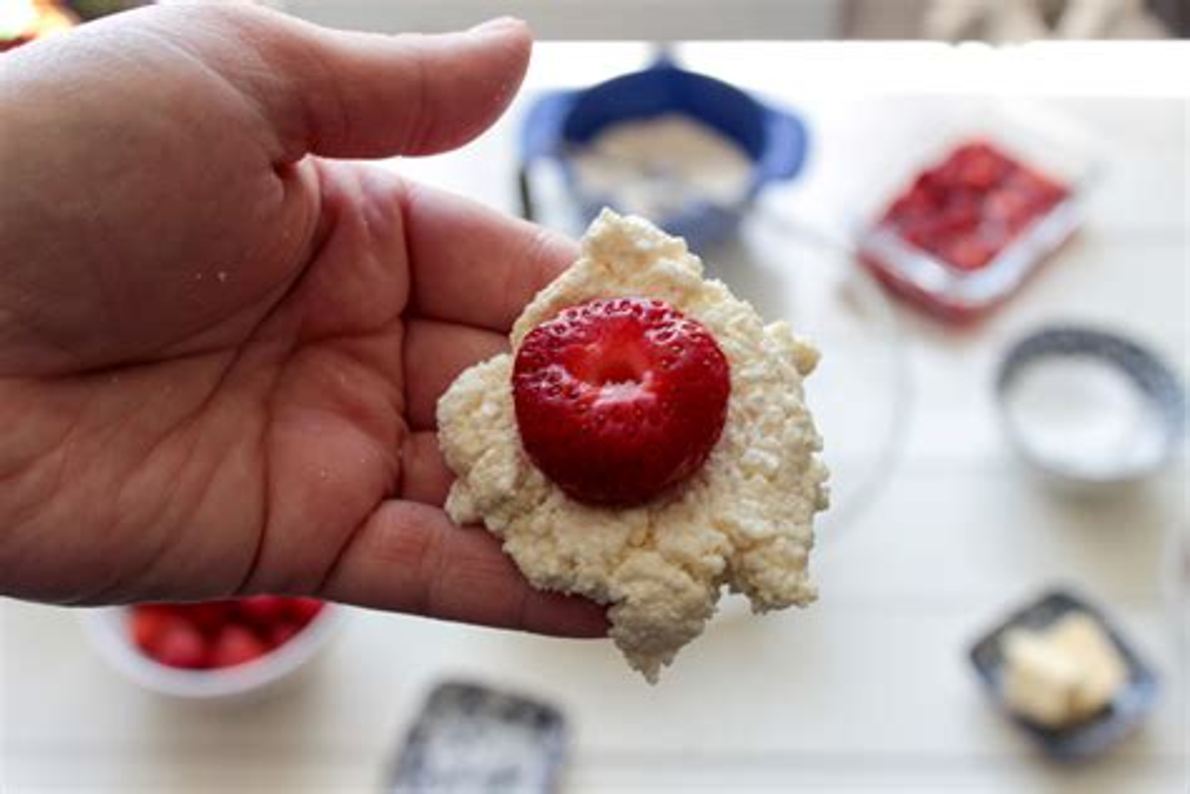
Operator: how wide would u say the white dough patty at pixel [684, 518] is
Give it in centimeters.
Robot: 7.4
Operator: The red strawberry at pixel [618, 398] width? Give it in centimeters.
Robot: 4.1
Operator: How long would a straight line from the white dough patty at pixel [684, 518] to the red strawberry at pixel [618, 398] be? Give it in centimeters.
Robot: 3.1
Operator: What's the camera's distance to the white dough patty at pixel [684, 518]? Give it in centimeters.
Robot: 41.6
